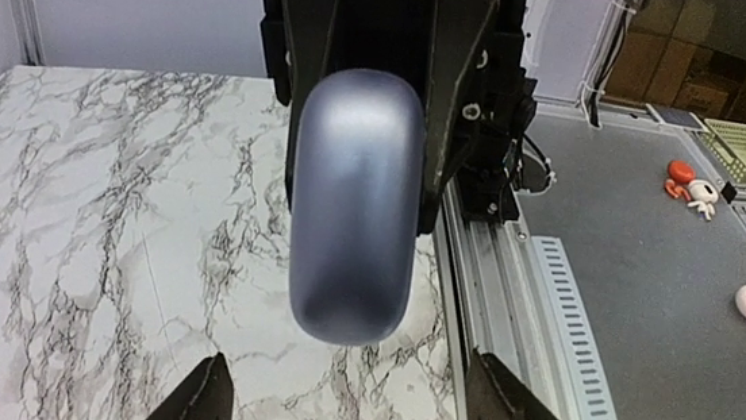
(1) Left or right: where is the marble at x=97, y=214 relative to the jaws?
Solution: left
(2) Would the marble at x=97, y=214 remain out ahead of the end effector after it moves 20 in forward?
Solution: No.
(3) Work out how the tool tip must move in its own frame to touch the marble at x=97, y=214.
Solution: 10.4 in left; 6.4 in down; 11.7 in forward.
